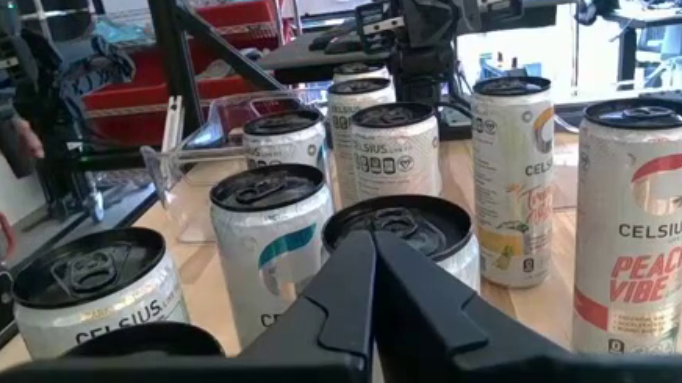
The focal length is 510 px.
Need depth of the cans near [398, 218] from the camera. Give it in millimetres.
193 millimetres.
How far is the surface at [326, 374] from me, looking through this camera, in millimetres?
35 millimetres.
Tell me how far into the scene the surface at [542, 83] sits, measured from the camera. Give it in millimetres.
361 millimetres.
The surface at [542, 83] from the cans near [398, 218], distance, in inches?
8.8 inches.
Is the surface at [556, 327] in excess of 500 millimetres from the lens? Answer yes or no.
No.
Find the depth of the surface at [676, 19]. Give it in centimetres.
250.6 centimetres.
